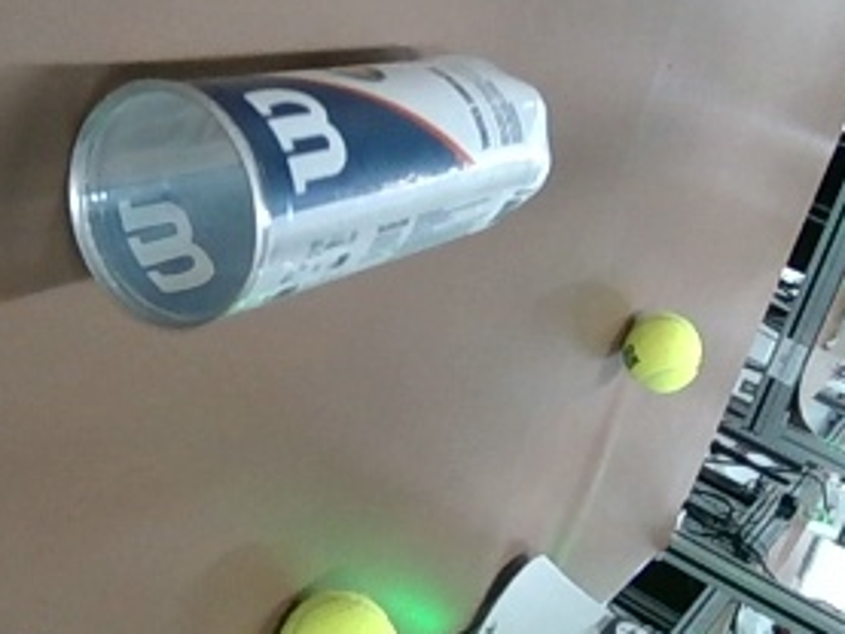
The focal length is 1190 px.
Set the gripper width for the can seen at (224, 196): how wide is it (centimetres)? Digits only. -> 7.2
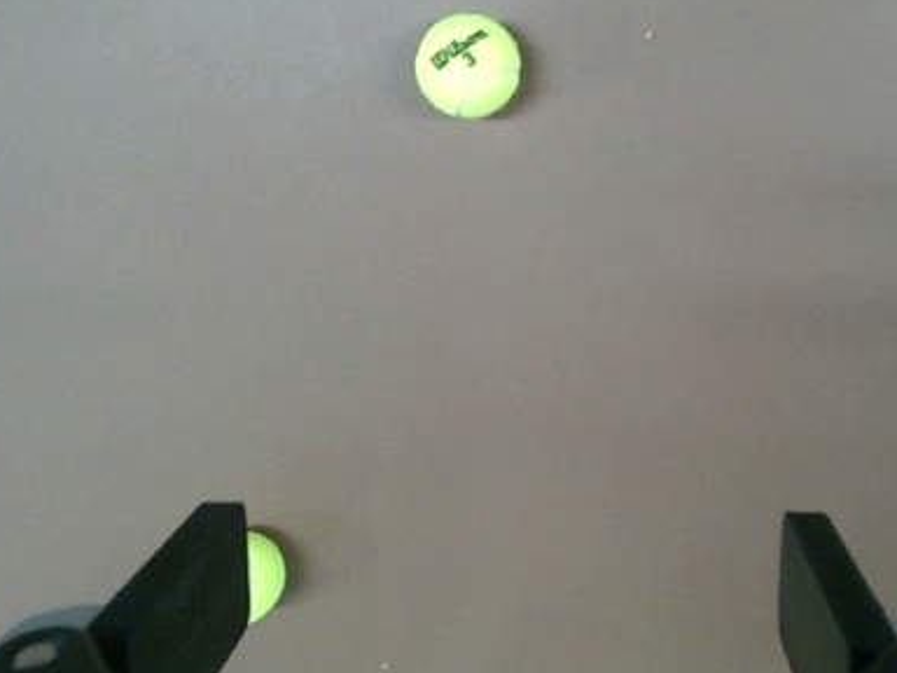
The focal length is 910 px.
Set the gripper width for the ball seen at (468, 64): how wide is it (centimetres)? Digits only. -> 6.6
